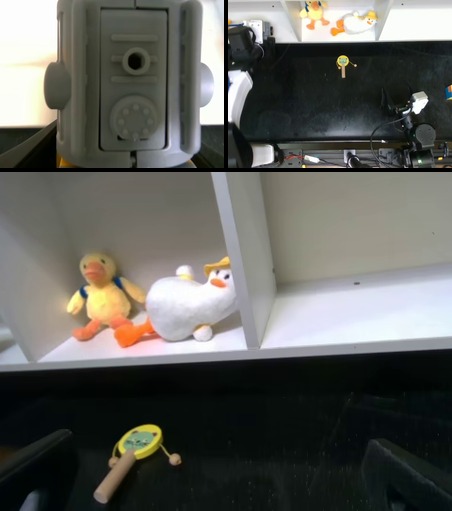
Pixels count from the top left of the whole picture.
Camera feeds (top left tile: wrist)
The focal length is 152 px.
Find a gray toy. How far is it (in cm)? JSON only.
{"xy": [130, 79], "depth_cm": 5.8}
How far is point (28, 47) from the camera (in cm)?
16.3
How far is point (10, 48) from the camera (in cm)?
16.4
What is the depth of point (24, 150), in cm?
6.1
